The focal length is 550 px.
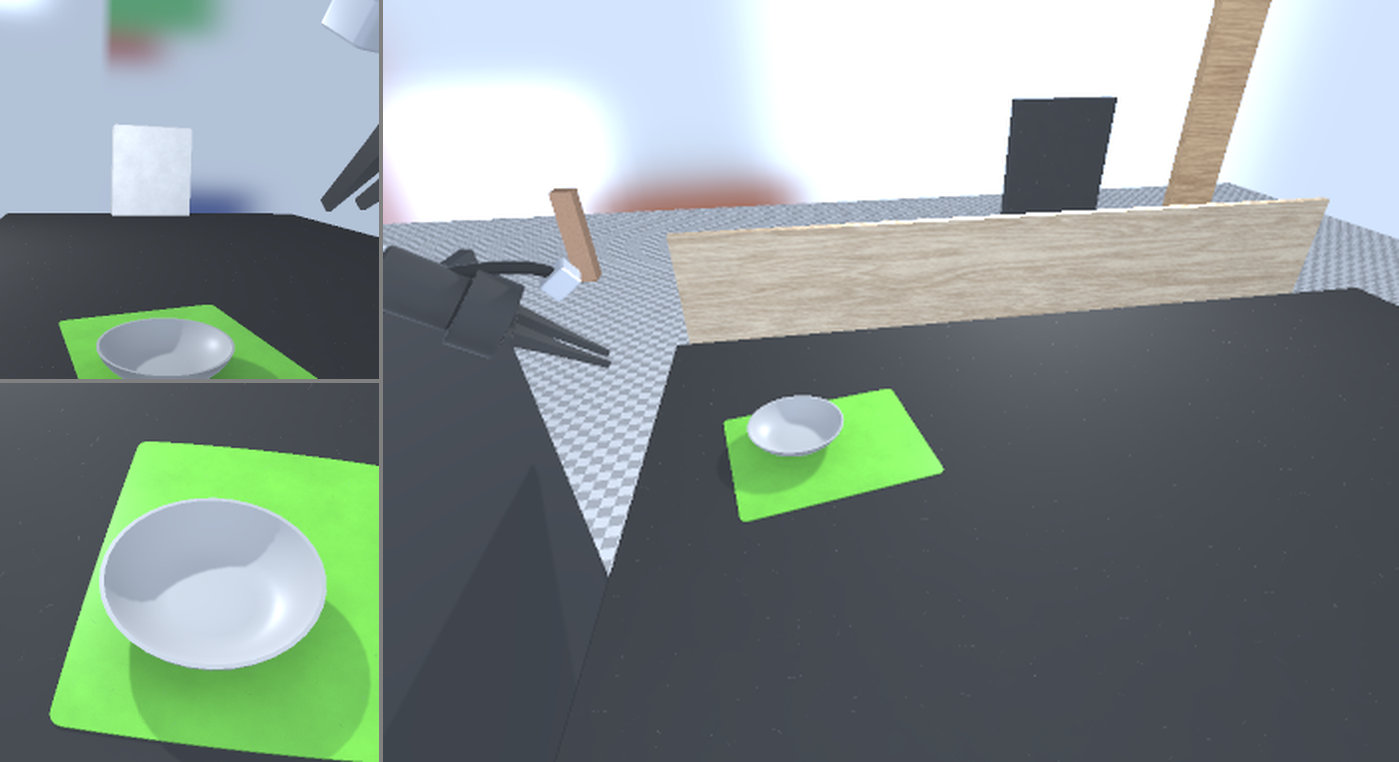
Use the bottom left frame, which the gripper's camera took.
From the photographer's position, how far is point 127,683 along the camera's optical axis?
318 millimetres

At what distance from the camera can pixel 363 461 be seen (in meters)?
0.469

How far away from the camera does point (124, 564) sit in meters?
0.356

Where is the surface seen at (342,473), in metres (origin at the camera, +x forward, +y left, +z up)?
(0.454, -0.130, 0.087)

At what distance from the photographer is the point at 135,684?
0.317m

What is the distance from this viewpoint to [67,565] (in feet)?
1.260

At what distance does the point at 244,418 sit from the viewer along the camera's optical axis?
0.513 m

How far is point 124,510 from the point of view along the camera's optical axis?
420 mm

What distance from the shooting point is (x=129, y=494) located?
0.433 m

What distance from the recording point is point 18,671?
0.325 meters
